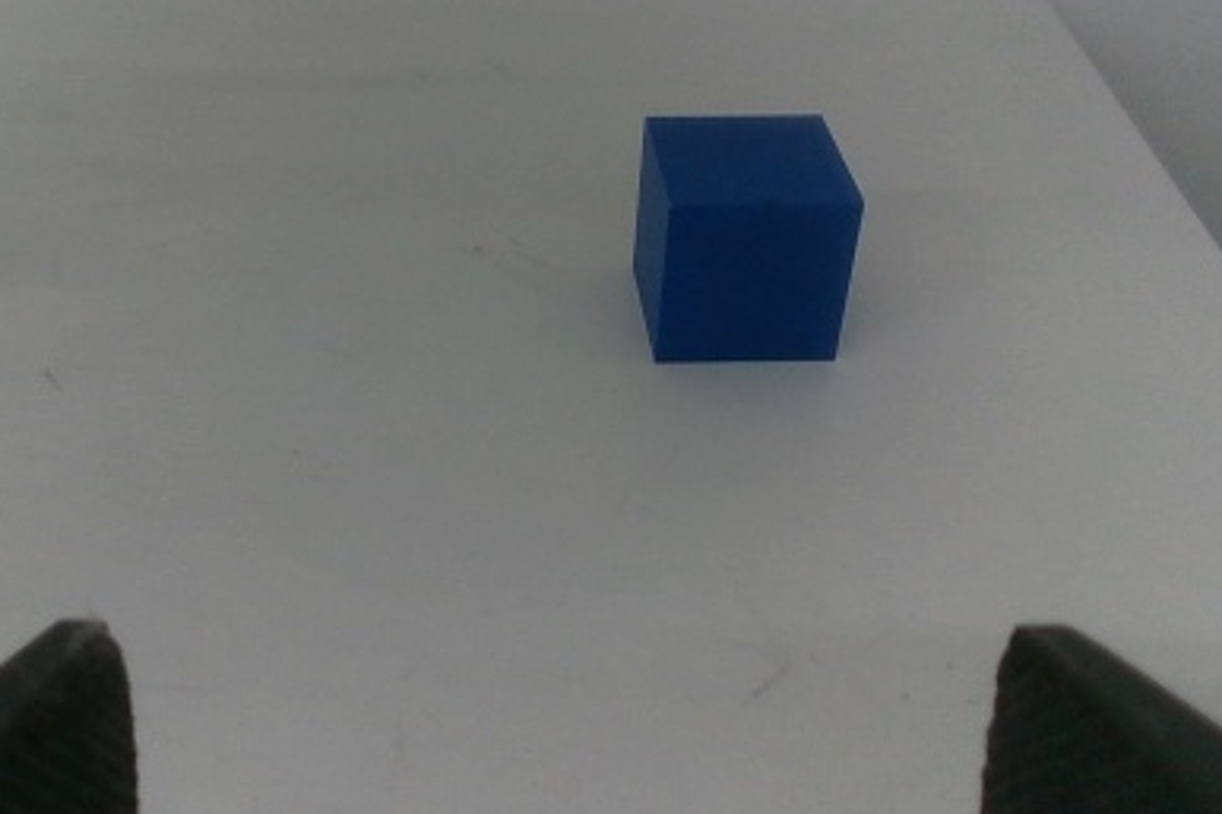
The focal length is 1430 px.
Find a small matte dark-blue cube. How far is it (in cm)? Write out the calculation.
Position in the image: (748, 188)
Endpoints: (748, 118), (748, 359)
Apparent size = 359 - 118 = 241 px
Physical size ≈ 6.8 cm
Depth = focal length * physical size / apparent size = 1430 * 6.8 / 241 = 40.3 cm
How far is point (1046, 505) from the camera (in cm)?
35.2
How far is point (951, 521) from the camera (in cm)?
34.7
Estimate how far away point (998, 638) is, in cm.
31.6
